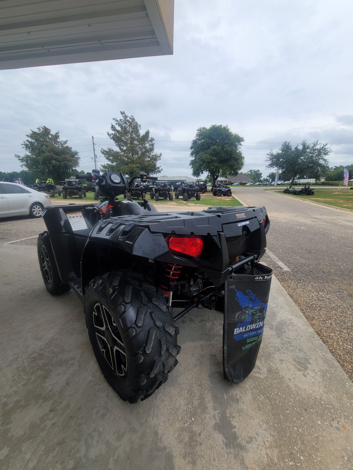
the mesh dealer bag at (245, 320) how wide
around 0.24m
How long is the mesh dealer bag at (245, 320)?
around 0.70m
From this photo, how wide is the red shock spring at (170, 275)?
around 0.09m
